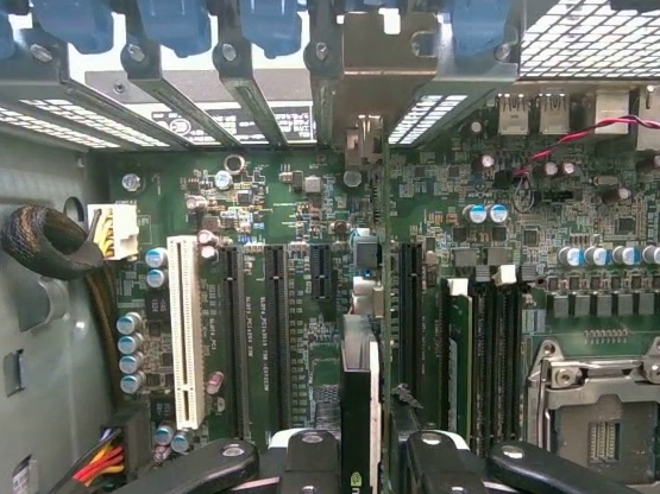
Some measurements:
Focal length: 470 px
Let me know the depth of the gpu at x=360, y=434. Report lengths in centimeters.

11.6

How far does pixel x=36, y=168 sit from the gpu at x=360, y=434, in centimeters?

14.8

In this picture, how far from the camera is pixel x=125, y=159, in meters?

0.211

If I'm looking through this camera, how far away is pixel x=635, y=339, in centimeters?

21.9

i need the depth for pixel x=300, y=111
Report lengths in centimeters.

21.4

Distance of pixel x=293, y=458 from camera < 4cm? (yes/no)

no

